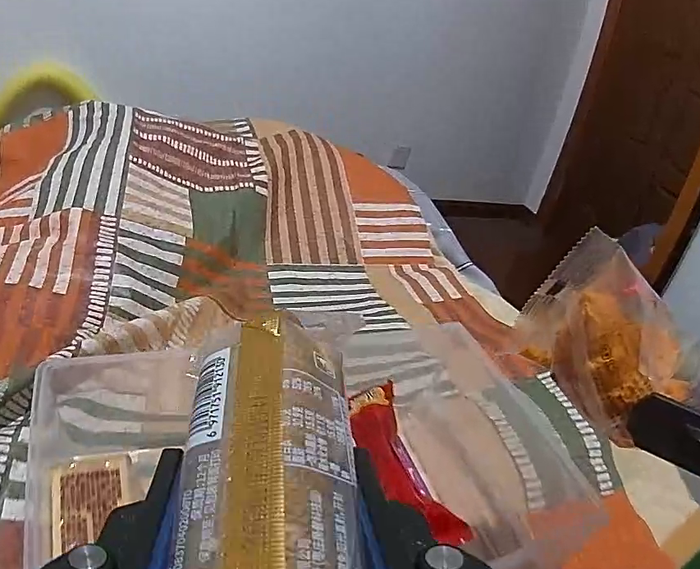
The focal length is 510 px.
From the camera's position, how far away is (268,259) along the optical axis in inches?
24.30

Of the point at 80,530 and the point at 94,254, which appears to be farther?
the point at 94,254

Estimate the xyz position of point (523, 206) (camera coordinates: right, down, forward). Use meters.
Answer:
(0.881, -0.401, 2.433)

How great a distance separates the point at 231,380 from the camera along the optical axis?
0.112m

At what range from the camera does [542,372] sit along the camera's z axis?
0.412 m

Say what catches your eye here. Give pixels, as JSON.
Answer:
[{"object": "clear cracker sleeve", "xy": [268, 543]}]

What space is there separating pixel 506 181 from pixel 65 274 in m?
2.207

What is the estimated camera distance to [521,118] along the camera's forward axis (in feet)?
6.908

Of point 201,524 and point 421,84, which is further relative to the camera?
point 421,84

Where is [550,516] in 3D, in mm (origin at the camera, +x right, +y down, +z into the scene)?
(140, 149, 294)

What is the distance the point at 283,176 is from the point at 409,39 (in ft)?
4.057

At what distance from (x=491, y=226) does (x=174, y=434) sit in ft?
7.222

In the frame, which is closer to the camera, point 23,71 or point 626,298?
point 626,298

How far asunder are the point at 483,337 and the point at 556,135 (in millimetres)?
2070

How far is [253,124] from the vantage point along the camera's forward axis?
819 millimetres

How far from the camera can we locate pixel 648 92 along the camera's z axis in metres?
1.725

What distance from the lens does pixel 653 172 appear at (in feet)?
5.785

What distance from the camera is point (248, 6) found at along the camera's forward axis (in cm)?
133.8
